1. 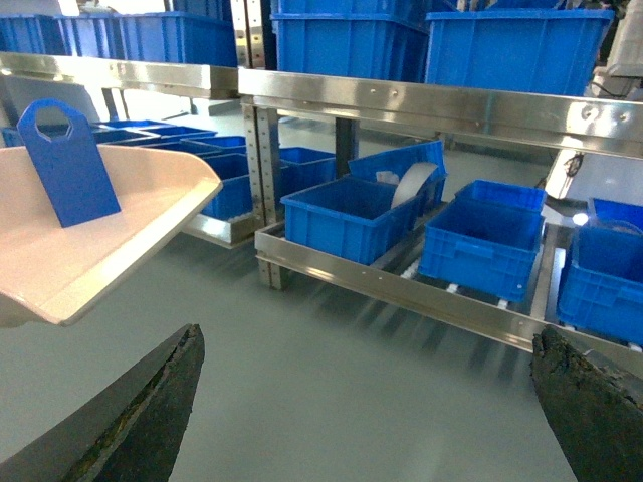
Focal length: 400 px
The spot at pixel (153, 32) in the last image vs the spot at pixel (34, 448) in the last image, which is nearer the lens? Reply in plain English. It looks like the spot at pixel (34, 448) in the last image is nearer.
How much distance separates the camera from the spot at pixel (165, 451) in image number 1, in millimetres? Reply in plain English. Around 83 millimetres.
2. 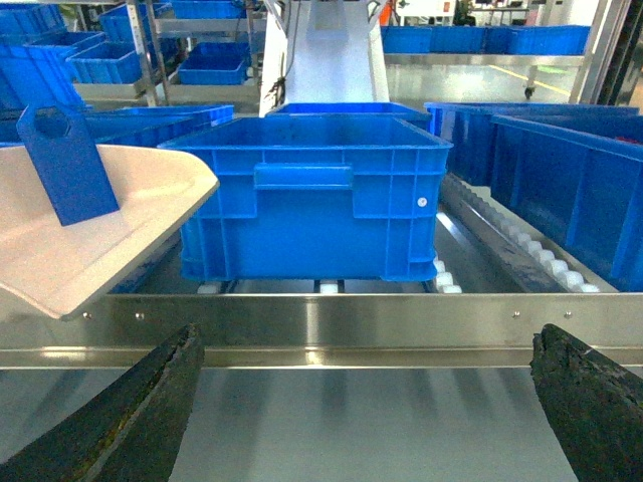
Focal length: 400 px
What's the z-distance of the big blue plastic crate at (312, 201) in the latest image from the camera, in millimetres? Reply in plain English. The camera is 455 millimetres from the big blue plastic crate at (312, 201) in the latest image.
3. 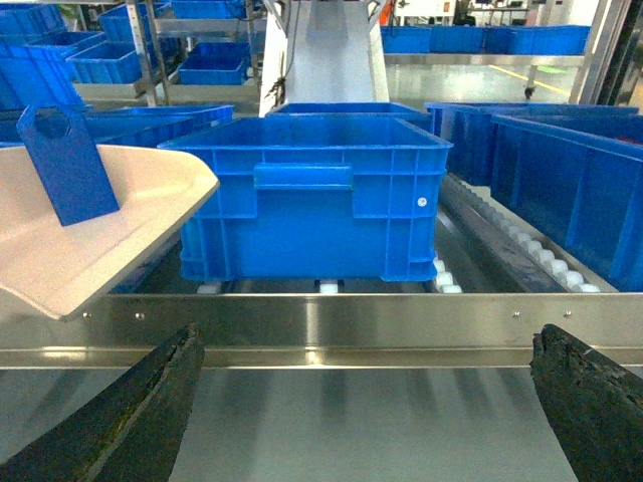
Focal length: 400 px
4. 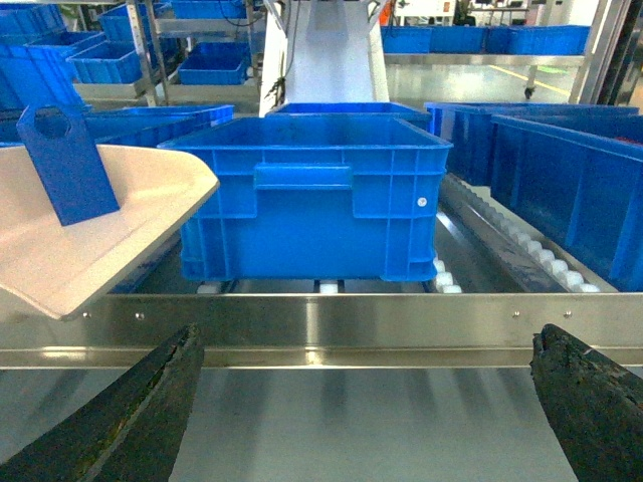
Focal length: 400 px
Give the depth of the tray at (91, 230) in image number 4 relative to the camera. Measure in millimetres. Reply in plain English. Roughly 330 millimetres.
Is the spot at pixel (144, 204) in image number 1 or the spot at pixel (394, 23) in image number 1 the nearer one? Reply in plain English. The spot at pixel (144, 204) in image number 1 is in front.
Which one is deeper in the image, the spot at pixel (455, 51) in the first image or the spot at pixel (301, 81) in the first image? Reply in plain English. The spot at pixel (301, 81) in the first image is deeper.
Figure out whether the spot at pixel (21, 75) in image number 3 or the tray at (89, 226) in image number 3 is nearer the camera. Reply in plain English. The tray at (89, 226) in image number 3 is closer to the camera.
